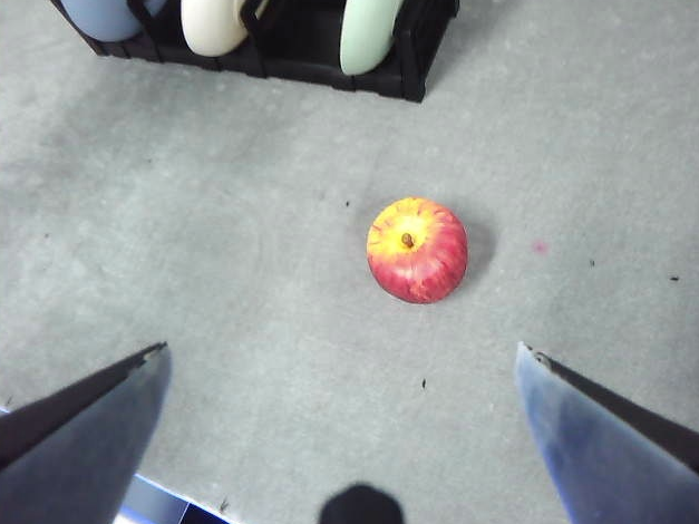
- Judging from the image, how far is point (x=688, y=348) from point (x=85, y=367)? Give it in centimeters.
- Roughly 45.1 centimeters
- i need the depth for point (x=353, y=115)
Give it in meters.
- Roughly 0.467 meters
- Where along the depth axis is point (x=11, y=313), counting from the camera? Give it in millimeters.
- Roughly 465 millimeters
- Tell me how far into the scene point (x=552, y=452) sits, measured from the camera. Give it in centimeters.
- Roughly 11.5 centimeters
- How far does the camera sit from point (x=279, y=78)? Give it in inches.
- Roughly 20.0 inches
